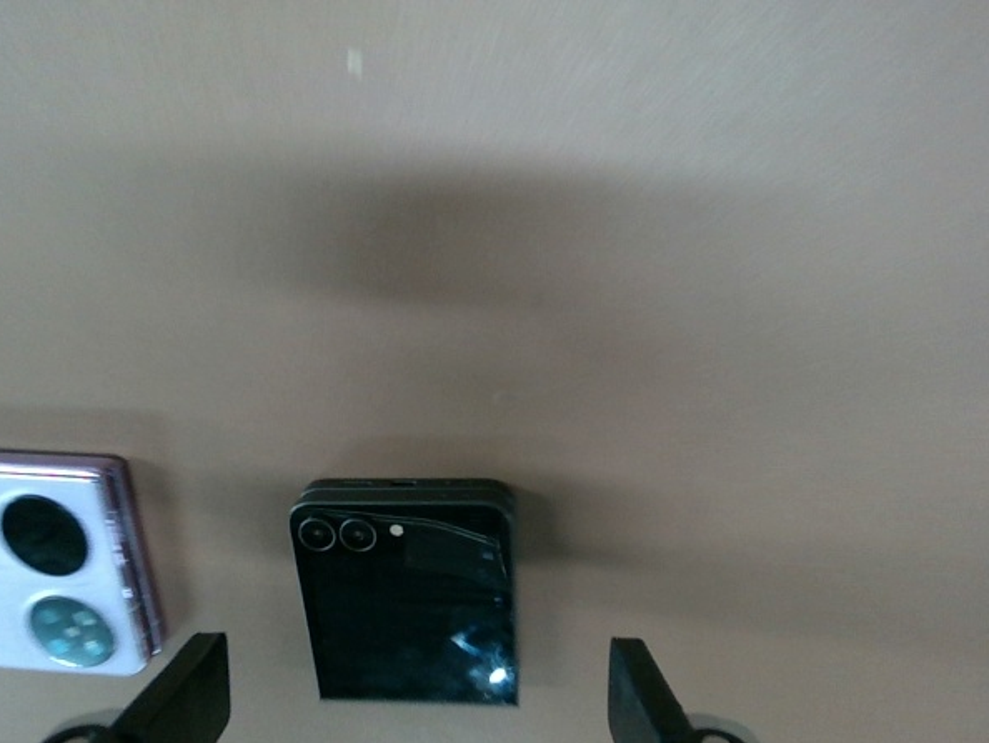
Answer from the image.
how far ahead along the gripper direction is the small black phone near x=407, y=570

1.8 in

